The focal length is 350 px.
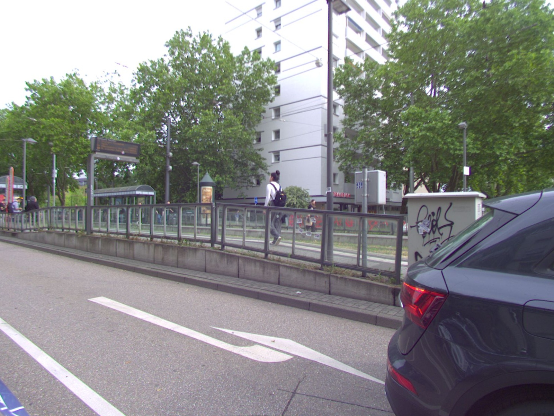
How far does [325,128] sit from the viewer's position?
5.82 m

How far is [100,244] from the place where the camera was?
1028cm

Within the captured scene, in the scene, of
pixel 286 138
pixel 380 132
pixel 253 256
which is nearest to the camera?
pixel 253 256

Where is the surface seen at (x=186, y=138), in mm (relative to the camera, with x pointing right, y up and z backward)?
(-9856, 7336, -37064)

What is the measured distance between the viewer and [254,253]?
654 centimetres

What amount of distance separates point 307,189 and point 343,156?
733 cm

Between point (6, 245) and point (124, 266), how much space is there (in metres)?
10.1

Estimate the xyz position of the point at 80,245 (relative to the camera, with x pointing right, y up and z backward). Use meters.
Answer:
(-6.53, -1.22, -11.22)

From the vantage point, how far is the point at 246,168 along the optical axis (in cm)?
4241

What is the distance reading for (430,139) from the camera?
26.3 m

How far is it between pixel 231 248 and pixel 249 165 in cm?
3989

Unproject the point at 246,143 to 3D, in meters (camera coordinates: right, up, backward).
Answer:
(-3.58, 7.29, -40.25)

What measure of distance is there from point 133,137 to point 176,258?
3049 centimetres

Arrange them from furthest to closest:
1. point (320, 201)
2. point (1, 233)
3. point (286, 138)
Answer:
point (286, 138)
point (320, 201)
point (1, 233)

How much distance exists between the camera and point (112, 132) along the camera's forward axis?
39563 millimetres

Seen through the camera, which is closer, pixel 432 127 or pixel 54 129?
pixel 432 127

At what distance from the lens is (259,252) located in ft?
22.0

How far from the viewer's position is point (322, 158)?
39.9 meters

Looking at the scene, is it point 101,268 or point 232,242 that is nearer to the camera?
point 232,242

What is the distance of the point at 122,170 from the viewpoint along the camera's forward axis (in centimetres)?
3564

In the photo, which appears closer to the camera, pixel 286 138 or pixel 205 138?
pixel 205 138

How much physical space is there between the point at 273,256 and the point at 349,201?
117 ft

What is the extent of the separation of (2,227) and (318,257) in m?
19.1
